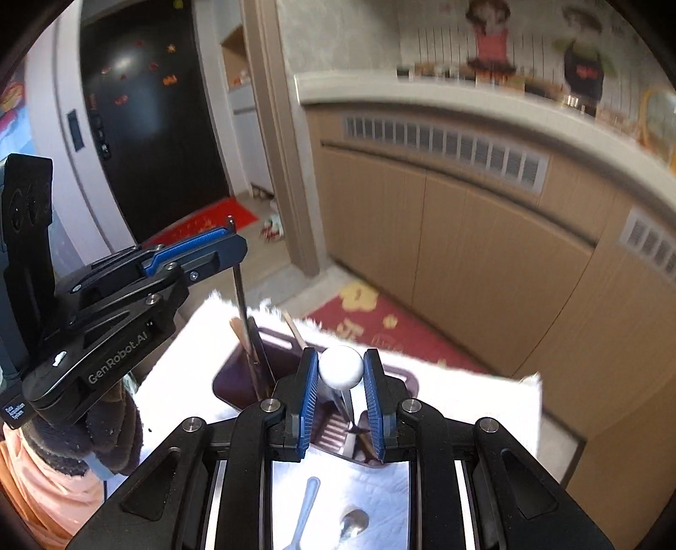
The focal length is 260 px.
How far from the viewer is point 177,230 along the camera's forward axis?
1.871 metres

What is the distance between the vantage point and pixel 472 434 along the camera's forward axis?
61 millimetres

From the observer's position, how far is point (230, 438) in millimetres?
62

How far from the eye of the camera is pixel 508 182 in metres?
0.421

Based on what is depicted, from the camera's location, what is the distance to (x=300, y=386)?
8.6cm

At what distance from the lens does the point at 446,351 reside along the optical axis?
0.897m

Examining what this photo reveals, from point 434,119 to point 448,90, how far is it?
96mm

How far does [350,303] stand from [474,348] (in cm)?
55.3

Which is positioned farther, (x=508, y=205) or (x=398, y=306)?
(x=398, y=306)

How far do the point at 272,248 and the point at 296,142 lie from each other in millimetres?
749

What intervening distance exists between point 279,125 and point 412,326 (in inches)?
35.43

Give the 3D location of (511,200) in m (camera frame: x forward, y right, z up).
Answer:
(0.440, 0.362, 0.182)

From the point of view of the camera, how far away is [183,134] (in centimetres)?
157.7

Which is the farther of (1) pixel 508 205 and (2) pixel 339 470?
(1) pixel 508 205

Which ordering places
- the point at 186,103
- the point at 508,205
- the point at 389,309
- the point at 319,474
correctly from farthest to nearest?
the point at 186,103, the point at 389,309, the point at 508,205, the point at 319,474

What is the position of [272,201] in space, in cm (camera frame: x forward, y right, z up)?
(189.0, -51.7, 66.2)

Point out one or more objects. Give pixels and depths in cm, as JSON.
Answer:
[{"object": "bin", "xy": [237, 381], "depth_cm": 25.2}, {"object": "red mat", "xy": [380, 317], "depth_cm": 104.3}, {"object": "white cloth-covered table", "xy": [465, 402], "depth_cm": 28.4}, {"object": "thin metal spoon", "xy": [341, 366], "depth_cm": 10.4}, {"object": "grey spatula", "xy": [305, 508], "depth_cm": 21.1}]

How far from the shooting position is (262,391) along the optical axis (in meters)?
0.271
